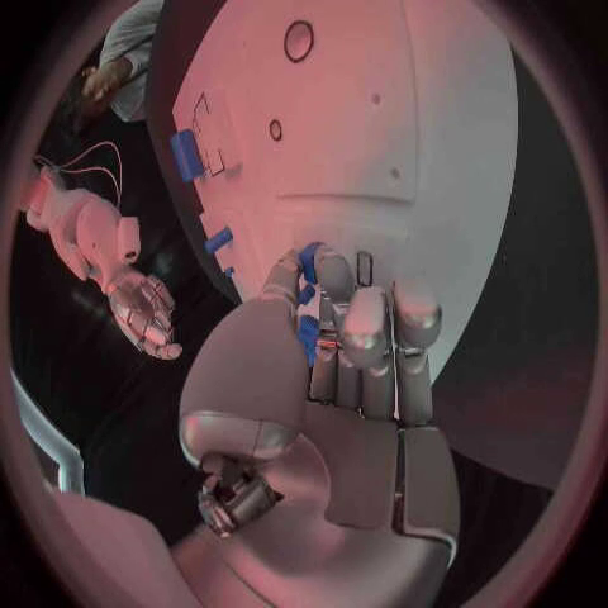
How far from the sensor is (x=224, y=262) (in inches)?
11.08

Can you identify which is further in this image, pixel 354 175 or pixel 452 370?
pixel 452 370

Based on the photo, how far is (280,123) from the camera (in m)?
0.09

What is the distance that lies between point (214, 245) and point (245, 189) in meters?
0.07

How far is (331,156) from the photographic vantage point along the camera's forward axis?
84 millimetres

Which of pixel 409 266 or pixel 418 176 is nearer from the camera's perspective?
pixel 418 176

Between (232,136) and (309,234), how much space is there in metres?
0.11

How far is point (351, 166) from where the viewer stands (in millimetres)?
80

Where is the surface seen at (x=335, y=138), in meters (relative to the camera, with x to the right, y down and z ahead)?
(0.016, -0.074, 0.077)

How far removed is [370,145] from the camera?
68mm

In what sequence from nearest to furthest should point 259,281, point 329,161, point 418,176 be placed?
point 418,176, point 329,161, point 259,281

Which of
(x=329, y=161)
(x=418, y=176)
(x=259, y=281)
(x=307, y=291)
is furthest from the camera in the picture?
(x=259, y=281)

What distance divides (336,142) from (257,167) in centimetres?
8.1

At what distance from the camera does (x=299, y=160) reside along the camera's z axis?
0.319 feet

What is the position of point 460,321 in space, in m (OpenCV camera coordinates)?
(0.104, 0.009, 0.088)

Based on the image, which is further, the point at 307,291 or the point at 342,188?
the point at 307,291

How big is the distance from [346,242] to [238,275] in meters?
0.20

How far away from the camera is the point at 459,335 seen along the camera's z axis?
9.4 centimetres

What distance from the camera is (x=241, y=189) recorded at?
0.518 ft

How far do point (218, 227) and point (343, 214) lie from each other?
8.20 inches

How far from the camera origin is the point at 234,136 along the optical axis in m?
0.12

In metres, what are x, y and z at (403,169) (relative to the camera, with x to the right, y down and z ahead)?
(0.047, -0.053, 0.065)
